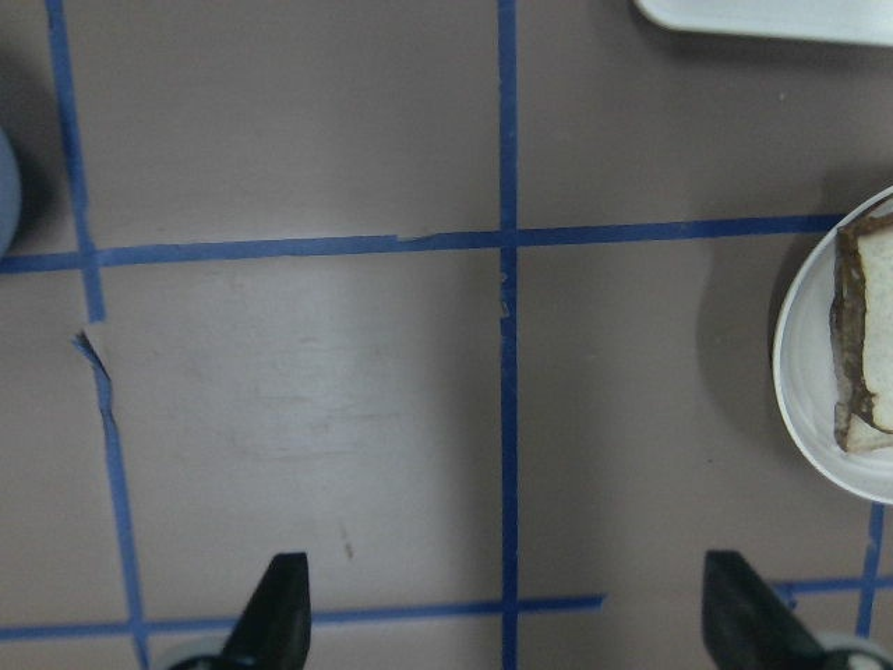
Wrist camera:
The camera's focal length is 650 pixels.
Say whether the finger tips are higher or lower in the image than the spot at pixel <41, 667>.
Higher.
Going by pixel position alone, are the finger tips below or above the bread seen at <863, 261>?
Below.
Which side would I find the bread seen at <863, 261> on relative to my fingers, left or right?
Right.
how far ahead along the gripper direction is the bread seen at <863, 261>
18.2 cm.
